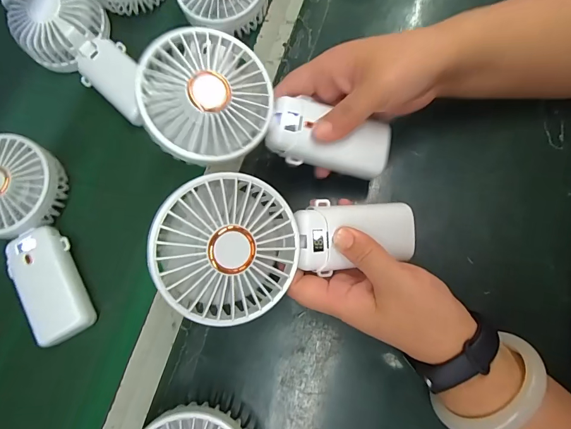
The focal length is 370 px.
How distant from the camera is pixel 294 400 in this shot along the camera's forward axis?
282mm

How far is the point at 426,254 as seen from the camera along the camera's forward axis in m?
0.301

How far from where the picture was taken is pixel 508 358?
0.767 feet

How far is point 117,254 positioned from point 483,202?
0.331 metres

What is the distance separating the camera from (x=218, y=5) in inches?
13.94

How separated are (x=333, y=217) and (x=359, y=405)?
15.2cm

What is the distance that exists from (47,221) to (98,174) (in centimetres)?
6.1

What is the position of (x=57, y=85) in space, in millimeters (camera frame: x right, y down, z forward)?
(-238, -134, 382)

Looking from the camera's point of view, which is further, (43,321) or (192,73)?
(43,321)

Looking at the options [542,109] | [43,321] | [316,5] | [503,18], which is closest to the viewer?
[503,18]

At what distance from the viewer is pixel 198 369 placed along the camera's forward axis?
289 millimetres

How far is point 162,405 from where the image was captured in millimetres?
285

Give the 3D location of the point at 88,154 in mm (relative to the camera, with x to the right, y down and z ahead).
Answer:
(-193, -59, 357)

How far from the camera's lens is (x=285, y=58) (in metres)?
0.357

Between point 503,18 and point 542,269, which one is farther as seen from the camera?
point 542,269

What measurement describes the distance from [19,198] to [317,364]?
0.282 meters

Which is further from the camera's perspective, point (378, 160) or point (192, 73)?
point (378, 160)

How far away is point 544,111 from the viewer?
0.334m

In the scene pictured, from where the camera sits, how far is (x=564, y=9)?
25.8 centimetres

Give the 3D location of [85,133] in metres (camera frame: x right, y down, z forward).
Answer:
(-0.198, -0.080, 0.362)

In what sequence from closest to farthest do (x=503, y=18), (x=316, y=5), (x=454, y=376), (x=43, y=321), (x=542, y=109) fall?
(x=454, y=376) → (x=503, y=18) → (x=43, y=321) → (x=542, y=109) → (x=316, y=5)

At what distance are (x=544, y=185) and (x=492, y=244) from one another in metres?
0.073

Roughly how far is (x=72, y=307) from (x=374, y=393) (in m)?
0.249
